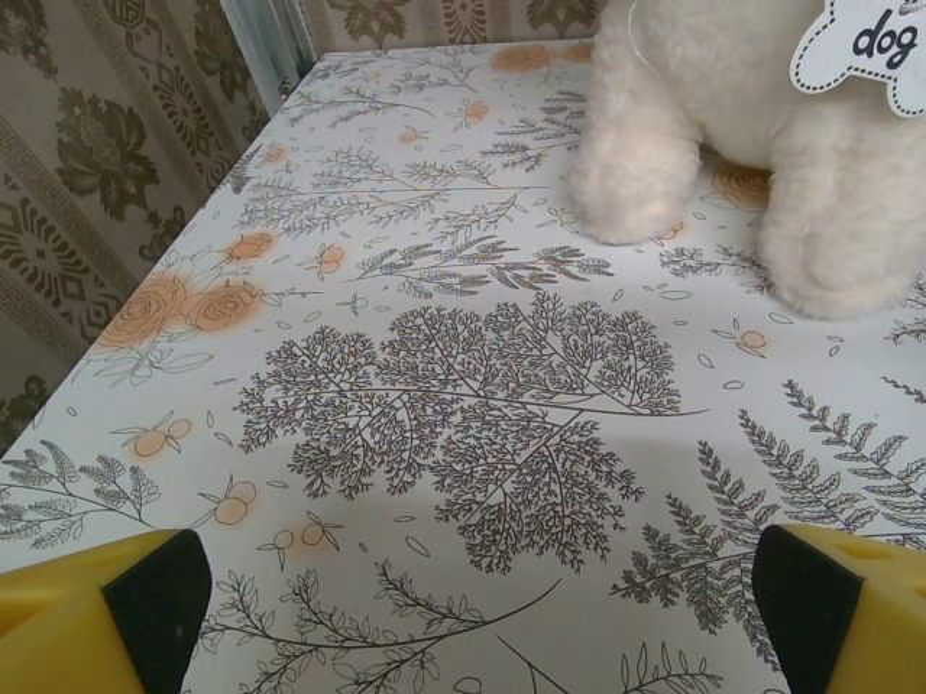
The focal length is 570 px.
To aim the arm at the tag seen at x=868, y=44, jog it 10.4 cm right and 8.0 cm up.
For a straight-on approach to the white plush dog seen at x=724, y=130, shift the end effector 8.8 cm right and 5.5 cm up.
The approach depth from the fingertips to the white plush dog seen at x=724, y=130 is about 14.2 cm.
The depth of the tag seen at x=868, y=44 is 14.7 cm.
